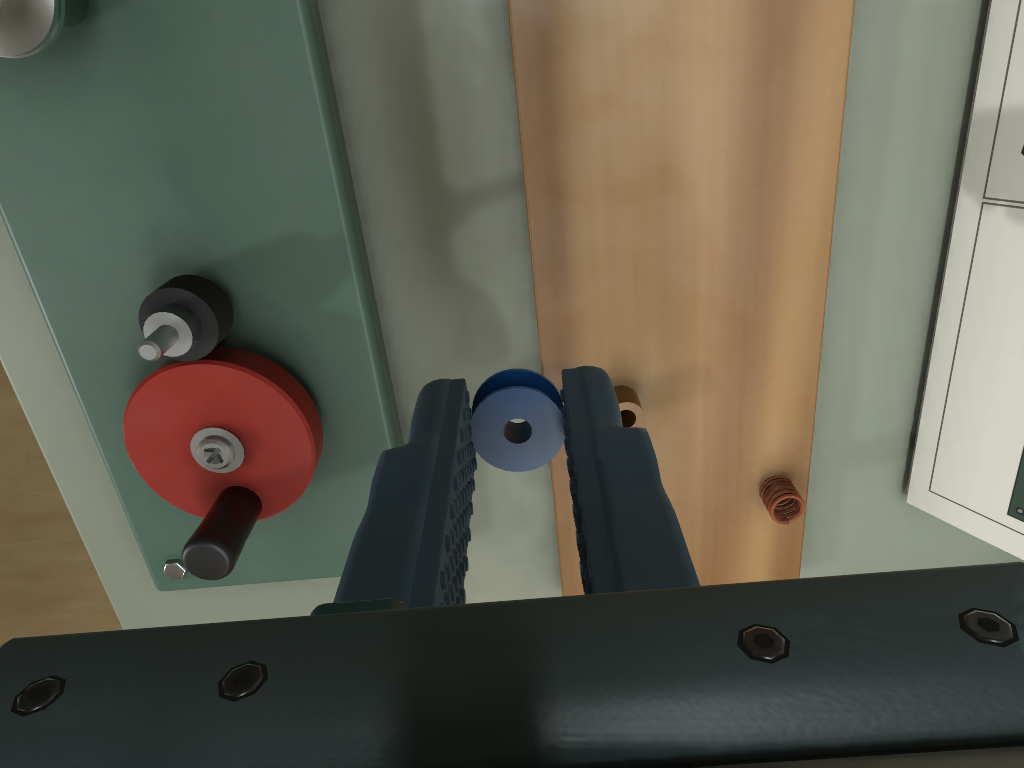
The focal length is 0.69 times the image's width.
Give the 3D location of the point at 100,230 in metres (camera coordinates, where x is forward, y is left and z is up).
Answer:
(0.204, 0.118, 0.044)

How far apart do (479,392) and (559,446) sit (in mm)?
22

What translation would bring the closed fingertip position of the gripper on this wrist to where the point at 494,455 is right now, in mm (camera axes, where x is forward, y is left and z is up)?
(-5, 5, -10)

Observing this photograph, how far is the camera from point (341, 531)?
251 millimetres

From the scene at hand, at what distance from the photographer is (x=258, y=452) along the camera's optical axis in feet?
0.716

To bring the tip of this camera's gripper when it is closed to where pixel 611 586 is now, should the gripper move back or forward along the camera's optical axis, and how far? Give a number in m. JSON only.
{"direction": "back", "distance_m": 0.069}

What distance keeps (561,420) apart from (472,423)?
19 millimetres

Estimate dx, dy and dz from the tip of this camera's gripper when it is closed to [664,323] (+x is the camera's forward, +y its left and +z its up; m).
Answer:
(0.060, -0.047, 0.025)

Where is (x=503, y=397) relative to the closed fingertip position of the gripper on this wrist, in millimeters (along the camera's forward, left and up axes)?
(-12, 3, 3)

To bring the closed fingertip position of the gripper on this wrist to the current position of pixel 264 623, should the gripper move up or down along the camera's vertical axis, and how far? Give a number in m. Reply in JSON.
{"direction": "down", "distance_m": 0.020}

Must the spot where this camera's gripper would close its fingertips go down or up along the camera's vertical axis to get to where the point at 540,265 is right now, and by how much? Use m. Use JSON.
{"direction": "up", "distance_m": 0.042}

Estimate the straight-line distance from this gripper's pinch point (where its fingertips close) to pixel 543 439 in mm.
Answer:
11

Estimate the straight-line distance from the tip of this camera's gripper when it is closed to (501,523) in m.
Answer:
0.113

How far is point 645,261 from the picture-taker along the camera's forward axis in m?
0.215

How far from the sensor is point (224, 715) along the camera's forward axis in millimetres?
66

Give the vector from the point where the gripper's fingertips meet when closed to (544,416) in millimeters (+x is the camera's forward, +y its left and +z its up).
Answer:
(-10, -6, -1)

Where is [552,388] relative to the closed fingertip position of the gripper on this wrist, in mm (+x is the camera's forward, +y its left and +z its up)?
(-3, -8, 5)

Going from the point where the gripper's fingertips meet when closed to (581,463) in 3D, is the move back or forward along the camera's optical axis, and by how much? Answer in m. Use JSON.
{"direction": "back", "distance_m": 0.041}

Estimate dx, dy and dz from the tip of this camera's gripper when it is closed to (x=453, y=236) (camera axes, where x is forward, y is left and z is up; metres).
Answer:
(0.056, 0.019, 0.052)

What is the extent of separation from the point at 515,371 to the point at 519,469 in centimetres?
2.2
